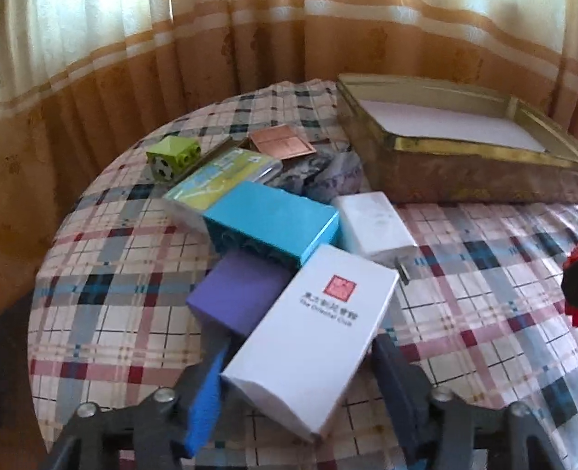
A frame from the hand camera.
Estimate the camera's range to the teal brick at (272, 222).
0.141 meters
Which is nearer to us in this shot, the plaid table at (473, 322) or the copper card at (281, 141)?
the plaid table
how about the spot at pixel (254, 333), is it farther than 0.07 meters from the camera
yes
Can you tell if the green brick at (170, 155) is more than 0.12 meters away from the camera?
yes
Find the depth of the spot at pixel (375, 224).
0.150 meters
Assess if the yellow-green pack at (223, 178) is at a larger distance from the camera than the white charger at (373, 225).
yes
Range to the white box at (311, 322)?
0.103 meters
Say which is more distant from the camera: the purple block at (237, 296) or the spot at pixel (418, 428).
the purple block at (237, 296)
